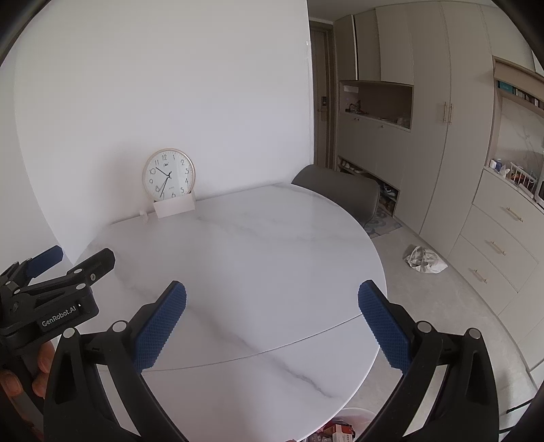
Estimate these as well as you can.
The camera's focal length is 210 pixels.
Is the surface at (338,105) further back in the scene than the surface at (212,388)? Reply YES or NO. YES
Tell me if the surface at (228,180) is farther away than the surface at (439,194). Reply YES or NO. NO
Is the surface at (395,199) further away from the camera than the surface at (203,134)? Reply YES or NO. YES
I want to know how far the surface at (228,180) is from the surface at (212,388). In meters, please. Approximately 0.863m
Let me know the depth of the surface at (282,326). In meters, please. Approximately 0.451m
